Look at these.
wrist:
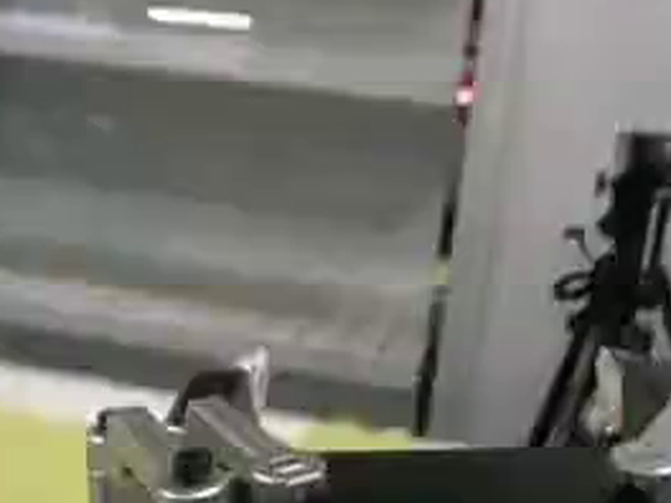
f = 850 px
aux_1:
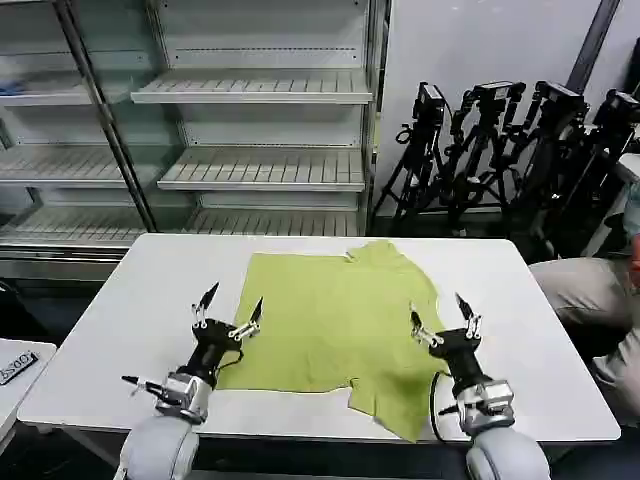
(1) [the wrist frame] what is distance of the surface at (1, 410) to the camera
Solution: 1.6 feet
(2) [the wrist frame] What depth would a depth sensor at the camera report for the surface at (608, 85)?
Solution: 4.9 feet
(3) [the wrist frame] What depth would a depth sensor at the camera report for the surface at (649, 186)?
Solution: 3.6 feet
